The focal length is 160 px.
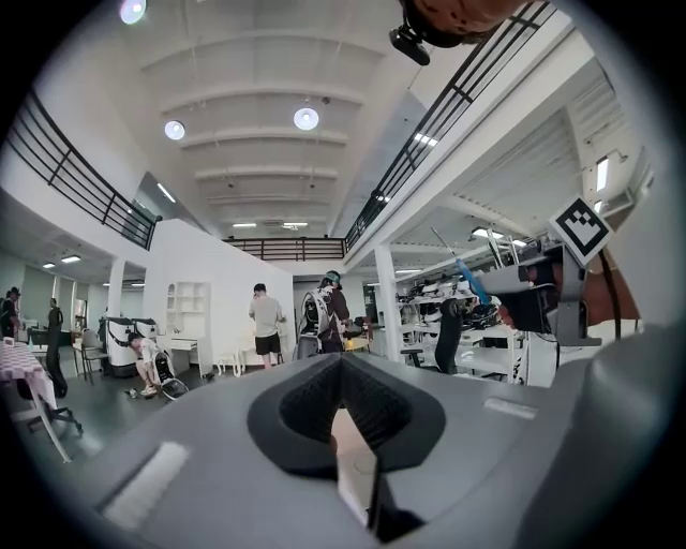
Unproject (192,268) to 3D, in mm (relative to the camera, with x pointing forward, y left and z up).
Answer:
(2794, 3317, 117)

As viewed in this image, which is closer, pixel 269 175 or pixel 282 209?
pixel 269 175

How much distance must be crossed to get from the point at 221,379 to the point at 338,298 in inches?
106.05

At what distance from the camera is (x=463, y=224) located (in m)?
3.119

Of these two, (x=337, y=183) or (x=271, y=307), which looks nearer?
(x=271, y=307)

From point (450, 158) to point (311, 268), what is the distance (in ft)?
14.933

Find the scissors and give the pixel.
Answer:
(473, 283)

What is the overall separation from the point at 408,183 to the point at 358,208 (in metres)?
5.505

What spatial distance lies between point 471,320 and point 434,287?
67.3 centimetres

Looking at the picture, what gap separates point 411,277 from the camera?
2.543m

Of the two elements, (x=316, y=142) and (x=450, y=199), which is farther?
(x=316, y=142)

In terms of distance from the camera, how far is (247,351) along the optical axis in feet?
9.399

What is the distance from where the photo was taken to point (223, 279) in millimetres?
3007

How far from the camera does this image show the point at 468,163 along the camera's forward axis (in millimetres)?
1225

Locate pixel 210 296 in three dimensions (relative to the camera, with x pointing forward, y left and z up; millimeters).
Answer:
(2827, 2788, -475)

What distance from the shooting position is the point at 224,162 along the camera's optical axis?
4227 millimetres

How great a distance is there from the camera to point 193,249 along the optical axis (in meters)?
2.888

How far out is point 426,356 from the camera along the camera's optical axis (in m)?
2.269
